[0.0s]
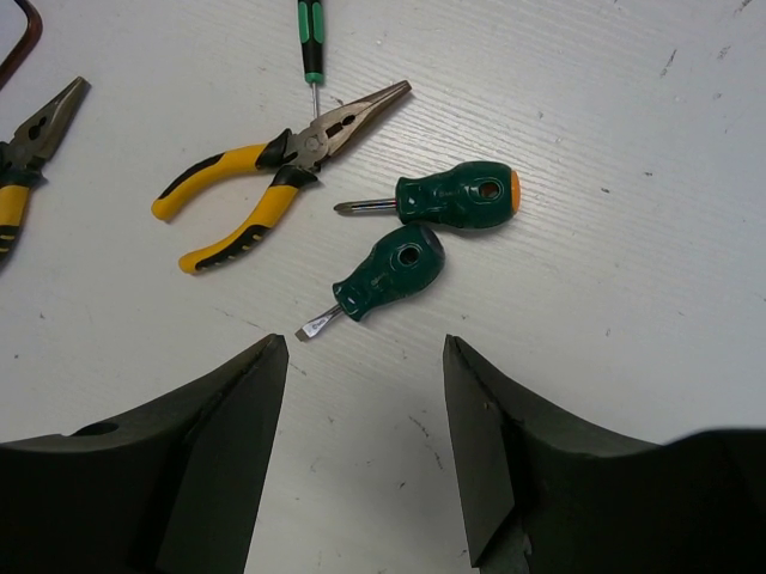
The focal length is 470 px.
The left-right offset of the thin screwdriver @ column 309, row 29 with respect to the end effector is 4cm left.
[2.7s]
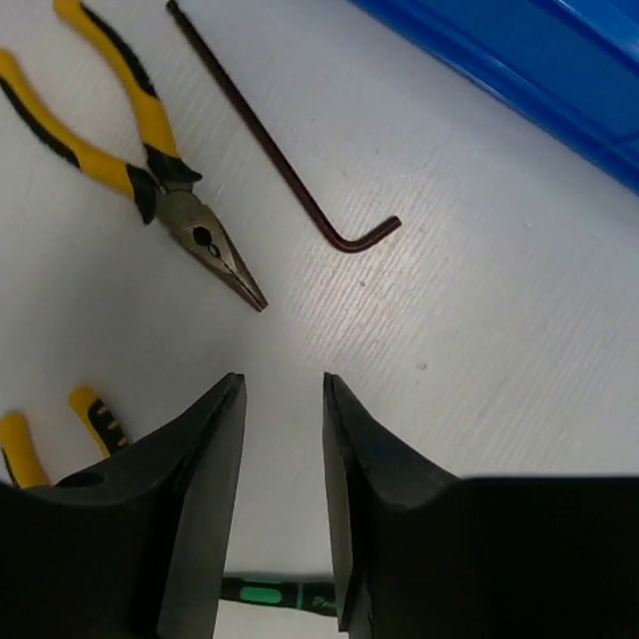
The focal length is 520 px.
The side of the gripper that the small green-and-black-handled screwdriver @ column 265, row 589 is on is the left.
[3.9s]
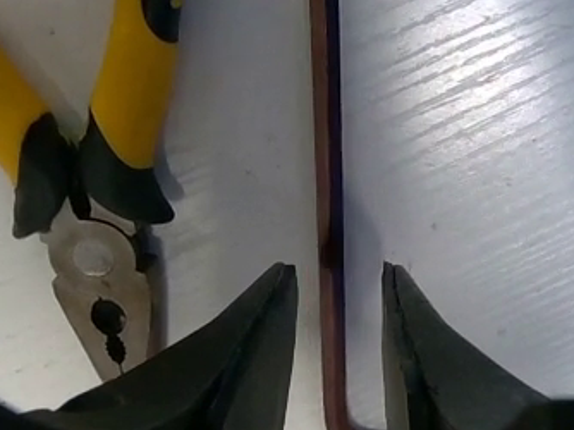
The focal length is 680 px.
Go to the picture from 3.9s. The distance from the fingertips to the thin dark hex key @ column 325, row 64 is 4cm.
